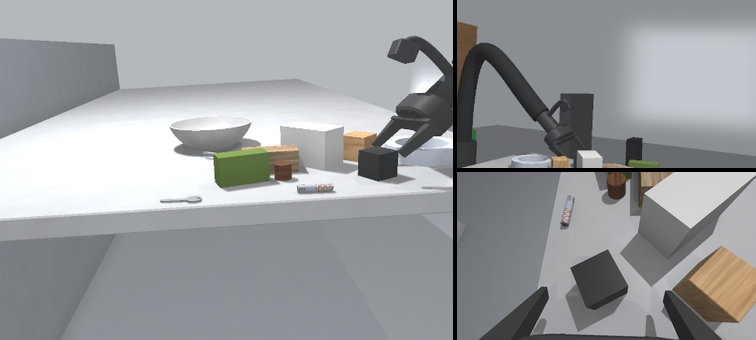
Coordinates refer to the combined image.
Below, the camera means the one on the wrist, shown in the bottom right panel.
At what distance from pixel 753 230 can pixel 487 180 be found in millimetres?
1818

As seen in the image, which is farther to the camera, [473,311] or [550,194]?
[550,194]

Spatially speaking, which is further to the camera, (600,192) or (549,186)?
(549,186)

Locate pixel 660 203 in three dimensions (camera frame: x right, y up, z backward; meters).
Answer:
(0.042, 0.041, -0.113)

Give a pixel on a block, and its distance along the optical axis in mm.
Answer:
(599, 280), 118 mm

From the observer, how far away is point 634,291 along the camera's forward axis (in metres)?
0.147

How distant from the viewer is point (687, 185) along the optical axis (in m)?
0.117

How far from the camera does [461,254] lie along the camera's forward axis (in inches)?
40.20

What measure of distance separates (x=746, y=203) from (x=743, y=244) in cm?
5.8

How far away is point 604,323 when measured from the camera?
0.139 m

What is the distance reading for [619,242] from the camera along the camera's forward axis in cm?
17.1

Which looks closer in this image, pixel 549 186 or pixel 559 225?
pixel 559 225

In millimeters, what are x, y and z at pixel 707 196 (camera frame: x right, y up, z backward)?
(77, 46, -111)

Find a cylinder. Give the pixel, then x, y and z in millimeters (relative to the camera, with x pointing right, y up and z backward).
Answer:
[616,185], at (12, 85, -176)

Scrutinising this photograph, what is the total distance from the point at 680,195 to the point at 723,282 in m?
0.072

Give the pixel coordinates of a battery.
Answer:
(567, 211)

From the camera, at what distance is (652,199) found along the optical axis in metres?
0.116

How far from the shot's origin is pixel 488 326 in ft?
2.646

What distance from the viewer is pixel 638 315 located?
0.453ft

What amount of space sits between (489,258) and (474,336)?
1.536ft
